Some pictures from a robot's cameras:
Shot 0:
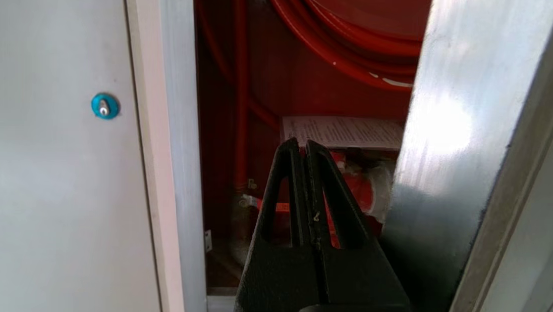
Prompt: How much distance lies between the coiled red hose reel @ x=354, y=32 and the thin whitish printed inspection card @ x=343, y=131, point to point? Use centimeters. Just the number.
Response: 14

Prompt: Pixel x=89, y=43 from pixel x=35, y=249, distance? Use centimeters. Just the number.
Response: 49

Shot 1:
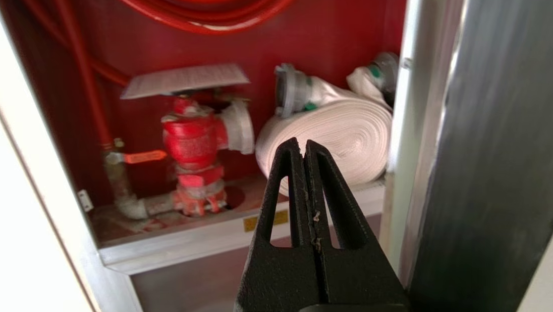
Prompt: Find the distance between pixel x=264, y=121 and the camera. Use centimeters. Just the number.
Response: 72

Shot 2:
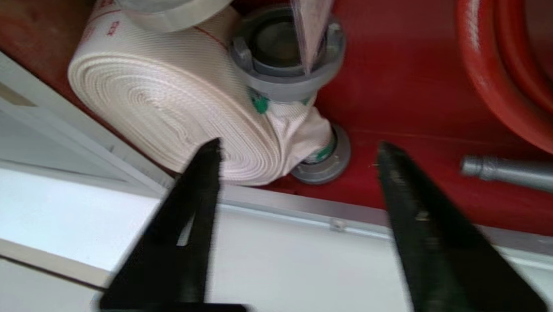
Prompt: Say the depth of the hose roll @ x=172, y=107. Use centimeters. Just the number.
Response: 35

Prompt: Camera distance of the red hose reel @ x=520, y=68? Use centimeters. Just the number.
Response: 22

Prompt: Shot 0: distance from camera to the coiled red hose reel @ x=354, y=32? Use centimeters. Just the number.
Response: 44

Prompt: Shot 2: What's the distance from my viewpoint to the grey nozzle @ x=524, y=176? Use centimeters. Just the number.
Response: 40

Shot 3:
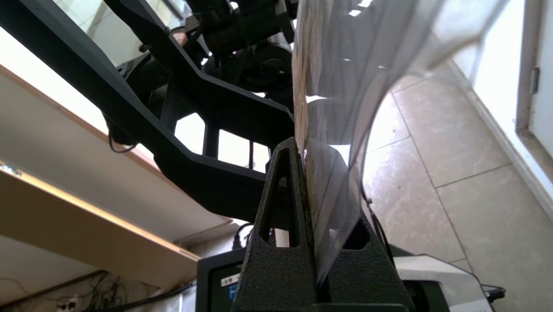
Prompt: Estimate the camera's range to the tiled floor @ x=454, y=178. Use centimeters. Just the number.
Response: 133

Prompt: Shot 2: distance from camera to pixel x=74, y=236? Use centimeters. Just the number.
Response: 60

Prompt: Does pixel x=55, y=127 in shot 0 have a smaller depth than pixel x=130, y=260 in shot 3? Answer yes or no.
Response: yes

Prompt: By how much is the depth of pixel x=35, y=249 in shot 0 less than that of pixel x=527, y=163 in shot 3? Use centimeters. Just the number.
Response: 41

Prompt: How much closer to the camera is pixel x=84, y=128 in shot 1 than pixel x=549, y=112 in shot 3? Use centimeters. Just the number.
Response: 32

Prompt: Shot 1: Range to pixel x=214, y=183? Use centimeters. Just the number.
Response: 66

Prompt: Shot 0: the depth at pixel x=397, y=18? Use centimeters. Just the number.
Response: 40

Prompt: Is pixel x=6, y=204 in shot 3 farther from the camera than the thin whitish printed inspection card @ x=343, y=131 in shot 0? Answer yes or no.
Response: yes

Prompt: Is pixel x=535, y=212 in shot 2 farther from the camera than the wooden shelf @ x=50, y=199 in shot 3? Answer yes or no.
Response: no

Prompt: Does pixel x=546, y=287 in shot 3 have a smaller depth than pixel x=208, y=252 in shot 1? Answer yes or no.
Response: no

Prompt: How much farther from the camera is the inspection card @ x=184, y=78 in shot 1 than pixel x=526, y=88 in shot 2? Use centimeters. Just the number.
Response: 31

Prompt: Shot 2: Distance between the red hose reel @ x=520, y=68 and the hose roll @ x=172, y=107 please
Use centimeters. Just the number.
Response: 30

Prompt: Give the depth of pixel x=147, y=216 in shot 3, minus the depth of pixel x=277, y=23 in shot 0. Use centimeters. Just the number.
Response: 92

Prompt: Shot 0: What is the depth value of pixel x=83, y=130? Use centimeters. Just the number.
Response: 63

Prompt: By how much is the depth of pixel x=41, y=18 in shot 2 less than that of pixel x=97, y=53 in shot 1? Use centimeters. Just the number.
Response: 28

